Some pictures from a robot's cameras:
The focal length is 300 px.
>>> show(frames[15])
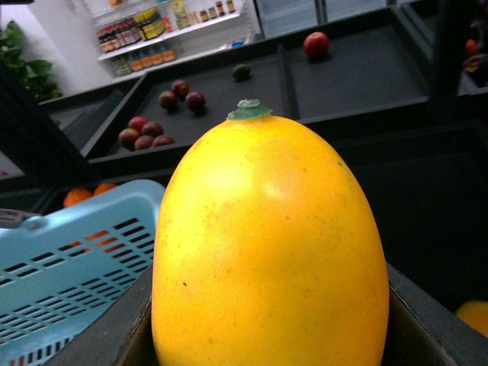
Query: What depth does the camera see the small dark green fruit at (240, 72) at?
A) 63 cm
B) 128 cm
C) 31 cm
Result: B)
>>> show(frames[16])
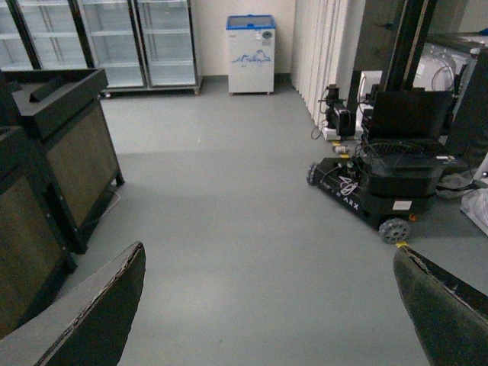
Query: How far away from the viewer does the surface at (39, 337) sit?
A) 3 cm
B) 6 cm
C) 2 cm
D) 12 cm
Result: B)
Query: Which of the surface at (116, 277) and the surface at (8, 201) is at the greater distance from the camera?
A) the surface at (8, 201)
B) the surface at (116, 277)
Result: A)
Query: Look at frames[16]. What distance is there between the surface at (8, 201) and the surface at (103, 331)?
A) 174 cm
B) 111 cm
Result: B)
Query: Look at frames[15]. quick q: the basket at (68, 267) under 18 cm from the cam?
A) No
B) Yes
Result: A)
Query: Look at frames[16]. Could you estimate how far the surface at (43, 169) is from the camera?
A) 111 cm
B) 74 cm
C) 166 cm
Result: A)
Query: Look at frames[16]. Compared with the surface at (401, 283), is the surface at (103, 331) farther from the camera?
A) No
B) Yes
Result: A)
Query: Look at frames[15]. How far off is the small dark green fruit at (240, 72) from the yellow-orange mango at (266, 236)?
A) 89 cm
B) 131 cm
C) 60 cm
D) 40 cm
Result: B)
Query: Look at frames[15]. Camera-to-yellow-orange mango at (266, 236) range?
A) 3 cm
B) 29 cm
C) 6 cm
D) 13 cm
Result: C)
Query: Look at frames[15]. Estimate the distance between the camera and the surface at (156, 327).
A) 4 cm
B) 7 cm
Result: B)
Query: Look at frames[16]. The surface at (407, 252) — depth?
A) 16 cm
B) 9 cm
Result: B)
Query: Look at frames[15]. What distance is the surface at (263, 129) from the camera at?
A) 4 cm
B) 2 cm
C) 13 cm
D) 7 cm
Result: D)
